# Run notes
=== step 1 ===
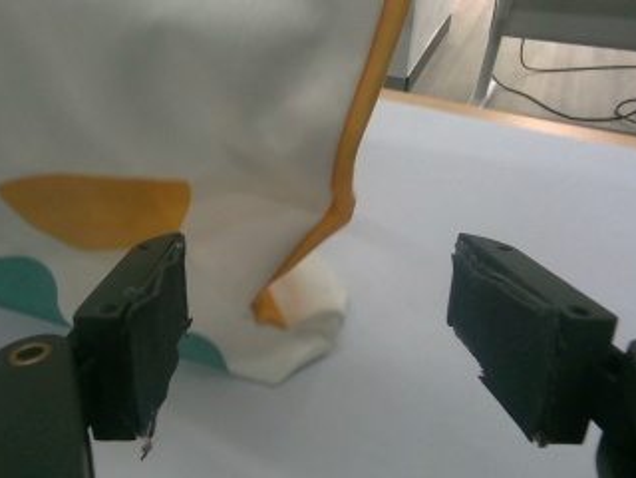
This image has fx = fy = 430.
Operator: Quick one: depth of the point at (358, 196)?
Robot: Approx. 13.1 inches.
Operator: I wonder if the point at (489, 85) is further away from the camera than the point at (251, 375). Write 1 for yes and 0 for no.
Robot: 1
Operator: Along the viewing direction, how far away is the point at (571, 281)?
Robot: Approx. 10.9 inches.
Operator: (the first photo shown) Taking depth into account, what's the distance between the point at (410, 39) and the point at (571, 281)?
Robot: Approx. 62.9 inches.
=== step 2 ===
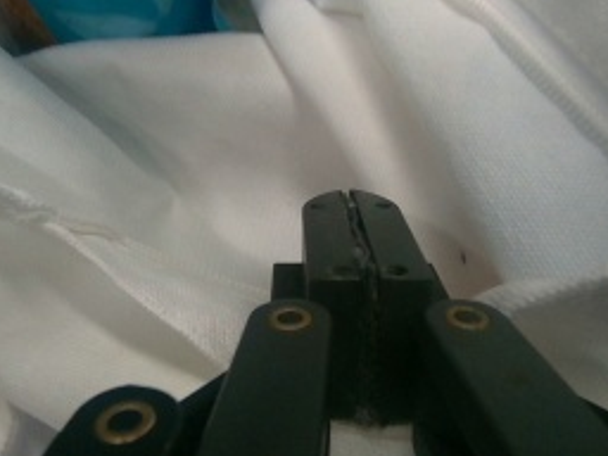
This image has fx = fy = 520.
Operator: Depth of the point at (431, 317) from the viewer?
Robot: Approx. 2.9 inches.
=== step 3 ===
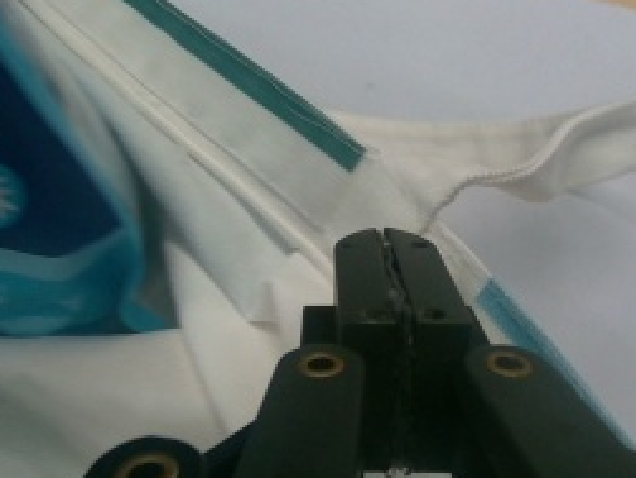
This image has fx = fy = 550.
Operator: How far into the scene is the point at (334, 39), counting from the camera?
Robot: Approx. 12.3 inches.
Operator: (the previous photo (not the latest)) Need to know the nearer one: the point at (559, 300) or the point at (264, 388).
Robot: The point at (264, 388).
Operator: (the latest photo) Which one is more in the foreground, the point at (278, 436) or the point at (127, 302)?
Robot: The point at (278, 436).
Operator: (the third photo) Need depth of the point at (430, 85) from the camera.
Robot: Approx. 10.9 inches.
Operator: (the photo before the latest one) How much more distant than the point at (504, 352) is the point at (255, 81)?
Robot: Approx. 3.8 inches.
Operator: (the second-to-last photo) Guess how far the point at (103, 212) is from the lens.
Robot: Approx. 6.1 inches.
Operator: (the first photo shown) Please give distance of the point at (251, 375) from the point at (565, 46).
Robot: Approx. 95.6 inches.
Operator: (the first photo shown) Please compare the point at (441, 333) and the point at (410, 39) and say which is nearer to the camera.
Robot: The point at (441, 333).
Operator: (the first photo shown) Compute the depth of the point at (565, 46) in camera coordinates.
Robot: Approx. 83.1 inches.
